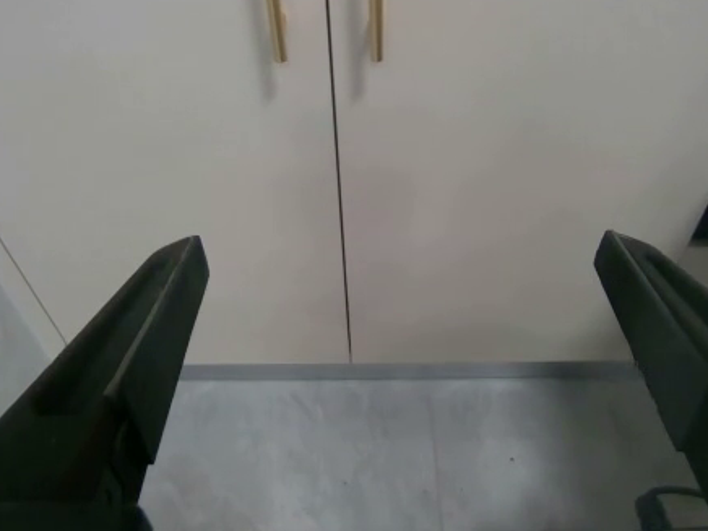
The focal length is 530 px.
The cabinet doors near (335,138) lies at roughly 55.3 cm from the camera.
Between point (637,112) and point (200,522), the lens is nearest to point (637,112).
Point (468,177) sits 58.2 cm from the camera.
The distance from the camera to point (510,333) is 76.8 cm.
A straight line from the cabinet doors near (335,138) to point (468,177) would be 15.3 cm long.
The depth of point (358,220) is 62.5 cm.
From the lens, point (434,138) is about 55.0 cm away.
